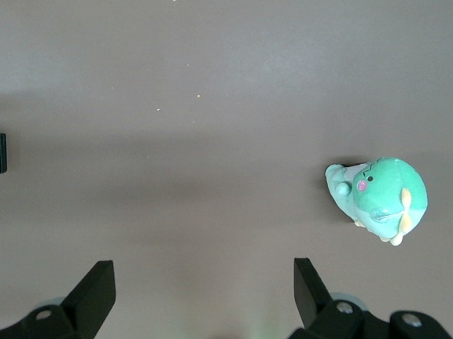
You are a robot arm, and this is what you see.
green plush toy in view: yes
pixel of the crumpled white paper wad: not in frame
